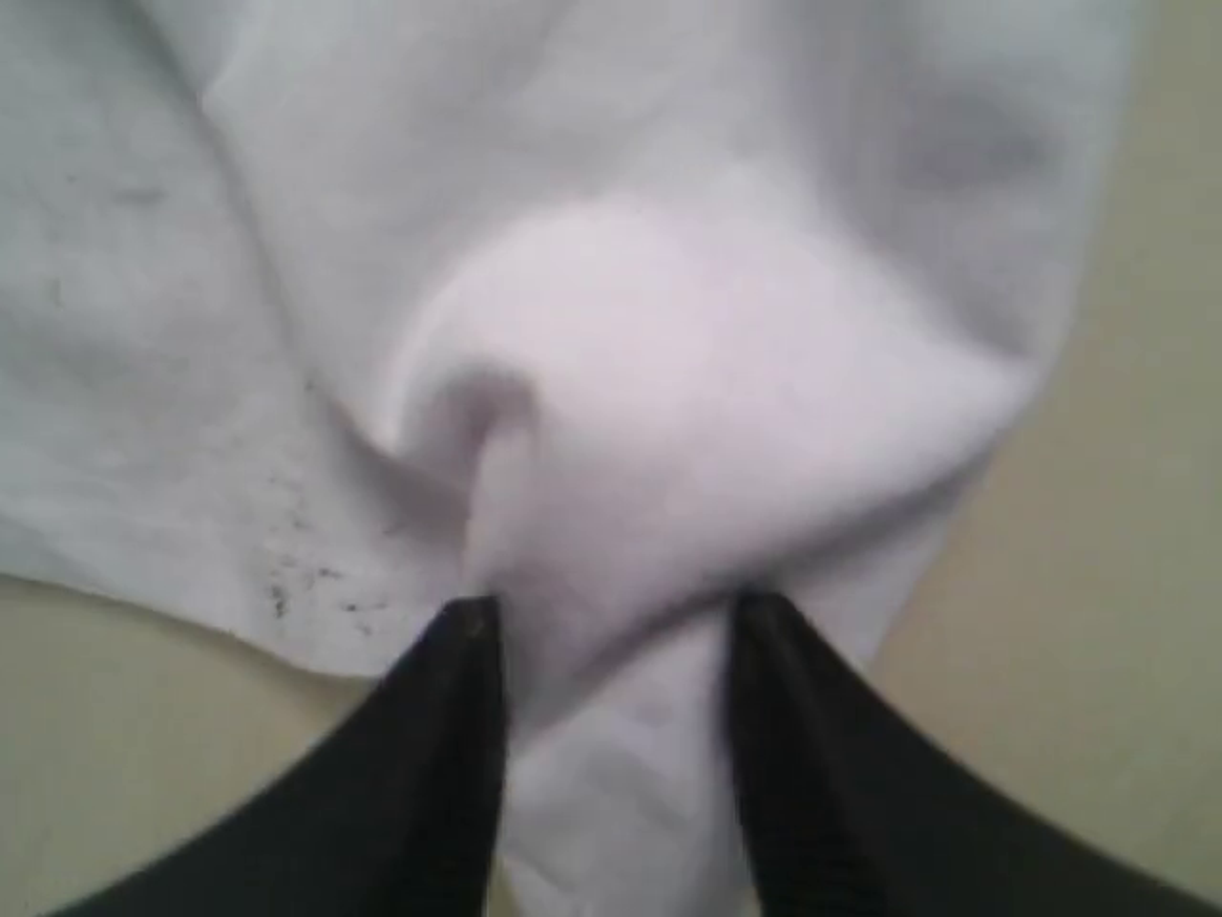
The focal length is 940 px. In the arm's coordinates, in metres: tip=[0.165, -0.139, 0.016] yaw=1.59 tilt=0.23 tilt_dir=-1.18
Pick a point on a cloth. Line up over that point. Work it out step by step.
Cloth: pixel (879, 411)
Going straight down, the gripper lands at: (626, 648)
Offset right in the image ≈ 0.029 m
Offset up in the image ≈ 0.031 m
Image right, in the arm's axes = (cos(yaw), sin(yaw)) = (cos(1.59), sin(1.59)) = (-0.019, 1.000)
Image up, in the arm's axes = (-sin(yaw), cos(yaw)) = (-1.000, -0.019)
Move = offset right × image right + offset up × image up = 0.029 × (-0.019, 1.000) + 0.031 × (-1.000, -0.019) = (-0.032, 0.028) m
Goal = tip + move = (0.165, -0.139) + (-0.032, 0.028) = (0.133, -0.111) m
Length of the move = √((-0.032)² + 0.028²) = 0.043 m
Already lined up (within 0.02 m)? 0.043 ≥ 0.02, so no
